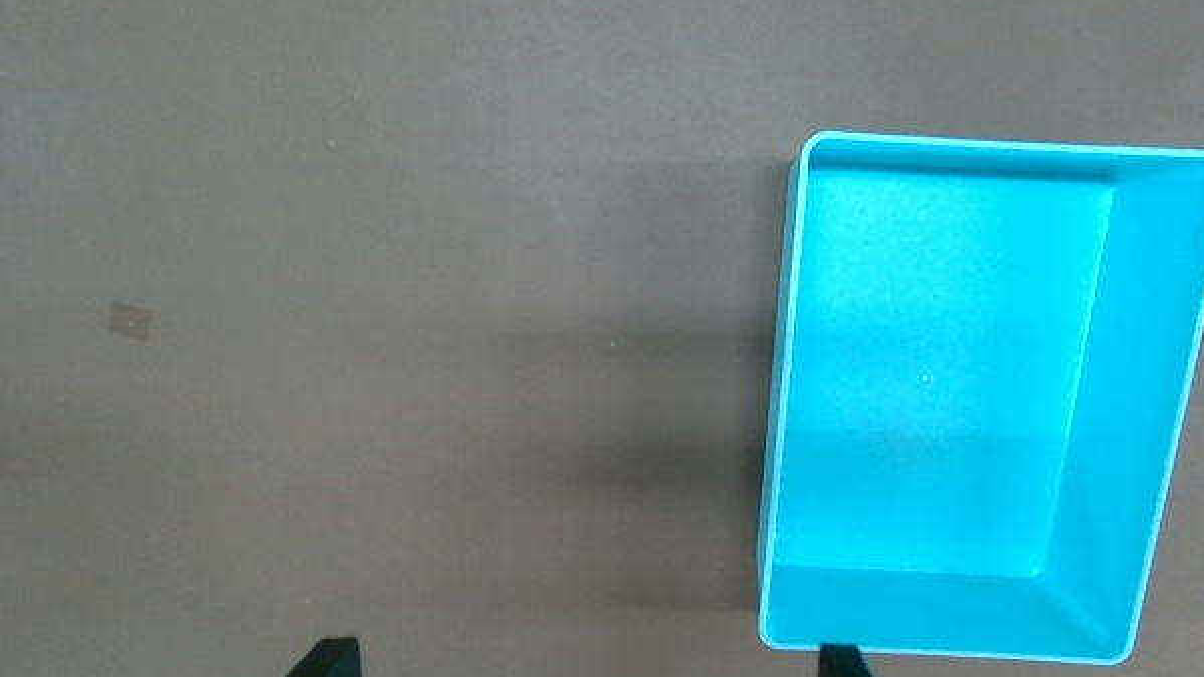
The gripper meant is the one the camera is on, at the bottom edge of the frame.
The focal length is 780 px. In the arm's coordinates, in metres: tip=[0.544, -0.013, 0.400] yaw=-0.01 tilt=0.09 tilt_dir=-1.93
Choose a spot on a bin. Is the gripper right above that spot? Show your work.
Bin: at (776, 400)
Going straight down, the gripper lands at: (645, 349)
Offset right in the image ≈ 0.084 m
Offset up in the image ≈ -0.020 m
Image right, in the arm's axes = (cos(yaw), sin(yaw)) = (cos(-0.01), sin(-0.01)) = (1.000, -0.010)
Image up, in the arm's axes = (-sin(yaw), cos(yaw)) = (0.010, 1.000)
Move = offset right × image right + offset up × image up = 0.084 × (1.000, -0.010) + (-0.020) × (0.010, 1.000) = (0.084, -0.021) m
Goal = tip + move = (0.544, -0.013) + (0.084, -0.021) = (0.628, -0.034) m
Length of the move = √(0.084² + (-0.021)²) = 0.087 m
Lined up (within 0.02 m)? 0.087 ≥ 0.02, so no
